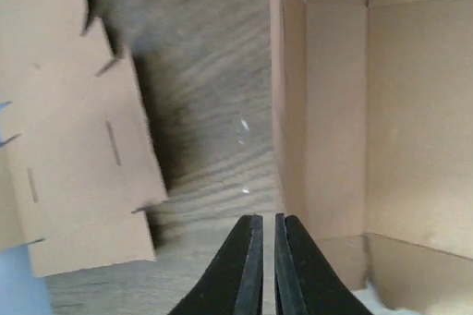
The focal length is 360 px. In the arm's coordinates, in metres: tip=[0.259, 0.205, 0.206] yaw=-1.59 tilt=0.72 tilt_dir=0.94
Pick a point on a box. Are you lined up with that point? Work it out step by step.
Box: pixel (442, 155)
Spot straight below the gripper: (410, 155)
Gap right in the image ≈ 0.017 m
Gap up in the image ≈ 0.002 m
Image right, in the arm's axes = (cos(yaw), sin(yaw)) = (cos(-1.59), sin(-1.59)) = (-0.019, -1.000)
Image up, in the arm's axes = (-sin(yaw), cos(yaw)) = (1.000, -0.019)
Move = gap right × image right + gap up × image up = 0.017 × (-0.019, -1.000) + 0.002 × (1.000, -0.019) = (0.002, -0.017) m
New position = tip + move = (0.259, 0.205) + (0.002, -0.017) = (0.261, 0.188) m
Distance to move = √(0.002² + (-0.017)²) = 0.017 m
Lined up (within 0.02 m)? 0.017 < 0.02, so yes
